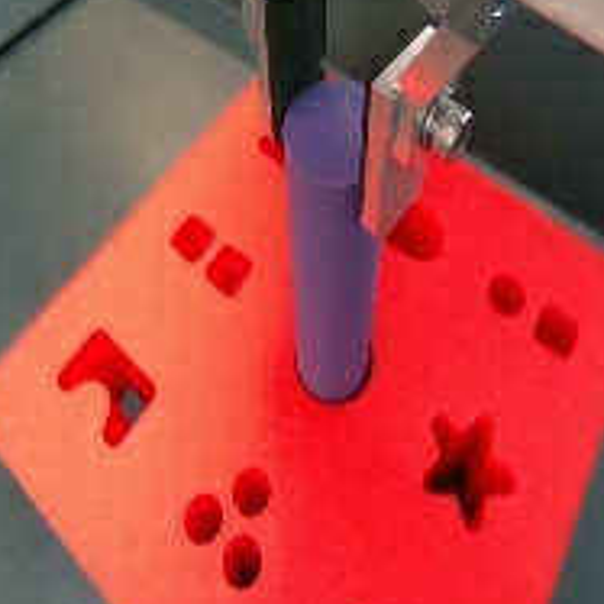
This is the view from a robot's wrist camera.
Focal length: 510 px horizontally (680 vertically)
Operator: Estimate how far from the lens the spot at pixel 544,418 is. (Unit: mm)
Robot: ~215mm
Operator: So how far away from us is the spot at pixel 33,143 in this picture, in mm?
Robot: ~354mm
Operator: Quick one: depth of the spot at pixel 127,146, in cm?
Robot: ~35.2cm
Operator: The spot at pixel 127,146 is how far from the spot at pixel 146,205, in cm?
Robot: ~10.5cm
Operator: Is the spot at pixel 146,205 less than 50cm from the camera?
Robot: Yes
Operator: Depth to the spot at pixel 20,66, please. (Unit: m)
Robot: ~0.389m
